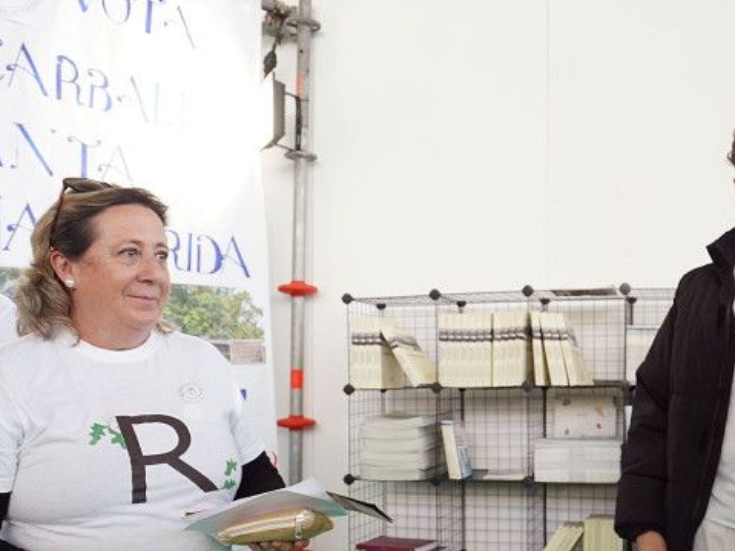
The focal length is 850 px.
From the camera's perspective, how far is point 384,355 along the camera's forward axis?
340cm

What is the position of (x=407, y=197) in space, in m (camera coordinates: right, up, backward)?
(0.19, 0.34, -3.80)

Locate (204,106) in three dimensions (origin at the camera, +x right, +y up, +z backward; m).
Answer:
(-0.55, 0.61, -3.41)

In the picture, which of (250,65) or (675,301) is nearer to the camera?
(675,301)

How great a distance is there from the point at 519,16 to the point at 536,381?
61.6 inches

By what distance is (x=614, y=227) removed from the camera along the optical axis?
3410 mm

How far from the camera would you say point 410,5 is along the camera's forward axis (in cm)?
386

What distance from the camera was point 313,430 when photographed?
388 centimetres

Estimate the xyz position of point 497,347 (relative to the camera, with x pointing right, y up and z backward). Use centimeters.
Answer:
(50, -27, -324)

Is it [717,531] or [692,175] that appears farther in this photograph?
[692,175]

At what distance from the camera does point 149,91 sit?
3.28 m

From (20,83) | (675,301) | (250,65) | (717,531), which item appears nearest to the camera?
(717,531)

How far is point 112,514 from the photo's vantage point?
5.36ft

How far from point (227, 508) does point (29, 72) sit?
1.94 metres

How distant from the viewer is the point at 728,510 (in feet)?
6.32

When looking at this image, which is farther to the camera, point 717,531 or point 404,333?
point 404,333

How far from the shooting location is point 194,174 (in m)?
3.36

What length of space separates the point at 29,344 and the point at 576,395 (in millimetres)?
2244

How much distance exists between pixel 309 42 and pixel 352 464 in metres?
1.84

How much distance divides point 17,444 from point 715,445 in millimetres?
1463

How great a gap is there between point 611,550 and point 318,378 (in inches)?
59.5

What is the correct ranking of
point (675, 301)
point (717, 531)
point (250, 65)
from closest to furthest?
point (717, 531)
point (675, 301)
point (250, 65)

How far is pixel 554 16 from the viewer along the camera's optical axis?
11.8ft
